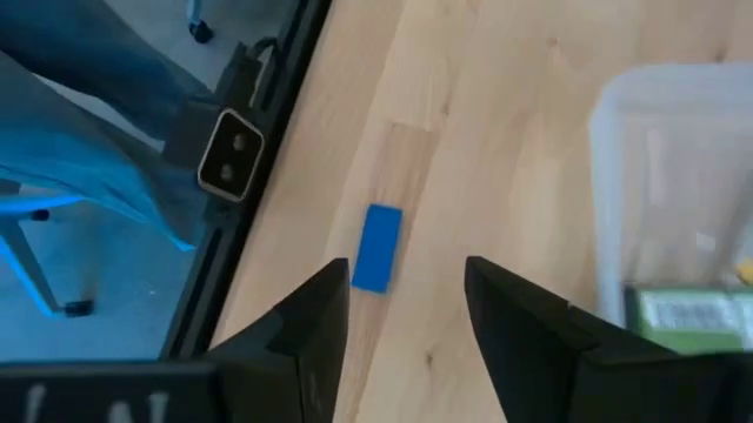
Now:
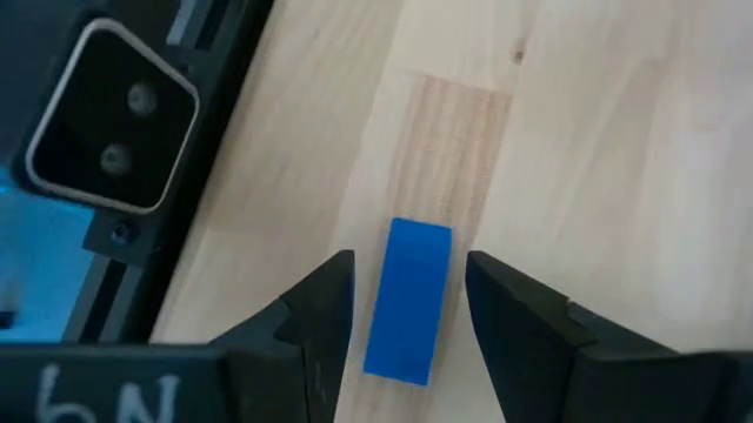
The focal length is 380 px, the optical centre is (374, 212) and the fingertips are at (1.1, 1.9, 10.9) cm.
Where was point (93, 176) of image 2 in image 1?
[218, 181]
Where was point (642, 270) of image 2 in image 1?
[510, 237]
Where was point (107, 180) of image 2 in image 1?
[224, 182]
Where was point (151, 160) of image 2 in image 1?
[241, 172]
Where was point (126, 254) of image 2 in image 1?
[225, 224]
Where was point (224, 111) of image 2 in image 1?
[276, 142]
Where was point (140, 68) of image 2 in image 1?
[239, 127]
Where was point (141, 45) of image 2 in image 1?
[241, 117]
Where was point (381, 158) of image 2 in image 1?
[365, 170]
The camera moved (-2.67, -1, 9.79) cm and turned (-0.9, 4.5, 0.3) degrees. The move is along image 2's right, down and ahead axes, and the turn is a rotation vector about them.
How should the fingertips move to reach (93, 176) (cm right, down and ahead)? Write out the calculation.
Same point in image 1: (218, 181)
Lens distortion: small
Corrected for the turn = (218, 181) rotated by (0.9, -4.5, -0.3) degrees = (181, 175)
Shift in x = 181 - 93 = 88 px
Pixels from centre = 181 - 374 = -193 px
Depth = (focal length × move right - pixels from centre × move ahead) / shift = (380 × (-2.67) - (-193) × 9.79) / 88 = (-1014.6 - (-1889.47)) / 88 = 874.87 / 88 = 9.9 cm
Right of the camera = (x - centre x) × depth / focal length = (93 - 374) × 9.9 / 380 = -7.3 cm
Down from the camera = (y - centre y) × depth / focal length = (176 - 212) × 9.9 / 380 = -0.9 cm
From the fingertips = (right, down, depth) - fingertips = (-7.3, -0.9, 9.9) - (1.1, 1.9, 10.9) = (-8.4, -2.8, -1.0) cm
Would closing now pinch that exact spot? no
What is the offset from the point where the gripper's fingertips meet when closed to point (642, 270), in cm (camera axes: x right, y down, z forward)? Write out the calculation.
Same point in image 1: (510, 237)
Lens distortion: small
Corrected for the turn = (510, 237) rotated by (0.9, -4.5, -0.3) degrees = (477, 230)
Shift in x = 477 - 642 = -165 px
Pixels from centre = 477 - 374 = 103 px
Depth = (focal length × move right - pixels from centre × move ahead) / shift = (380 × (-2.67) - 103 × 9.79) / (-165) = (-1014.6 - 1008.37) / (-165) = -2022.97 / (-165) = 12.3 cm
Right of the camera = (x - centre x) × depth / focal length = (642 - 374) × 12.3 / 380 = 8.7 cm
Down from the camera = (y - centre y) × depth / focal length = (270 - 212) × 12.3 / 380 = 1.9 cm
From the fingertips = (right, down, depth) - fingertips = (8.7, 1.9, 12.3) - (1.1, 1.9, 10.9) = (7.6, 0.0, 1.4) cm
Would closing now pinch that exact spot? no
